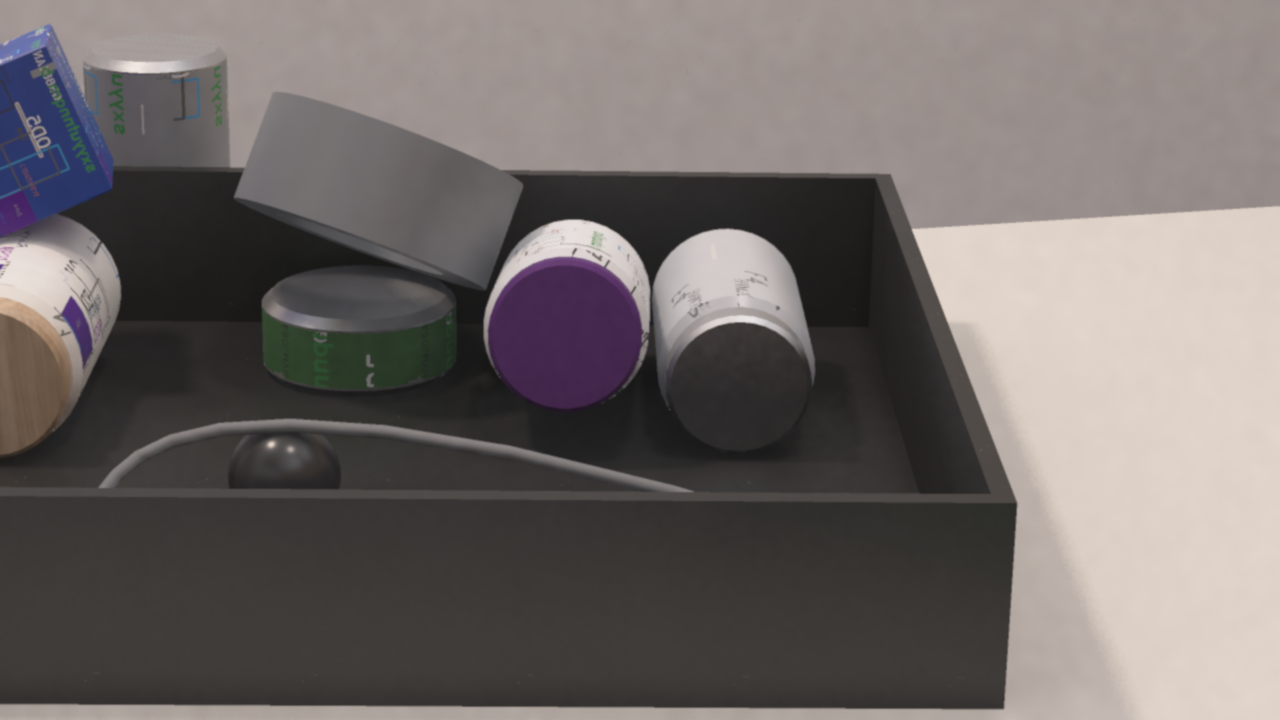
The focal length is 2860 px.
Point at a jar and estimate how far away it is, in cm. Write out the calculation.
Position in the image: (731, 341)
Opposite edges: (657, 358), (805, 324)
Apparent size = √((805 - 657)² + (358 - 324)²) = 152 px
True size ≈ 6.2 cm
Distance from the camera = focal length × true size / apparent size = 2860 × 6.2 / 152 = 116.7 cm
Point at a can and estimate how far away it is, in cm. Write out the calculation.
Position in the image: (359, 330)
Opposite edges: (263, 331), (455, 331)
Apparent size = 455 - 263 = 192 px
True size ≈ 8.3 cm
Distance from the camera = focal length × true size / apparent size = 2860 × 8.3 / 192 = 123.6 cm
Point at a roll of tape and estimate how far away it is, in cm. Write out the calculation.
Position in the image: (379, 189)
Opposite edges: (254, 143), (504, 234)
Apparent size = √((504 - 254)² + (234 - 143)²) = 266 px
True size ≈ 11.2 cm
Distance from the camera = focal length × true size / apparent size = 2860 × 11.2 / 266 = 120.4 cm
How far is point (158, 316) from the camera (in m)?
1.322
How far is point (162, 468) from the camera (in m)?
1.149
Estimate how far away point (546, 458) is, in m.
1.063
